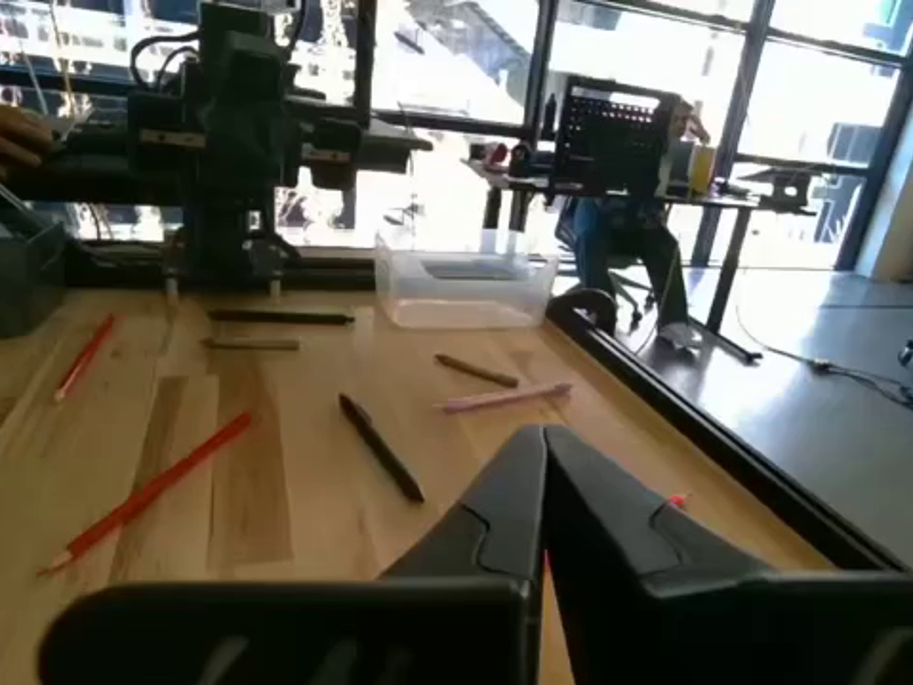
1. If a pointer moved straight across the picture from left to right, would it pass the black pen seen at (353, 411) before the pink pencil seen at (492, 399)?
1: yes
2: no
1
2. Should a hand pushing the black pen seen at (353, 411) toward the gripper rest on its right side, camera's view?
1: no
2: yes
1
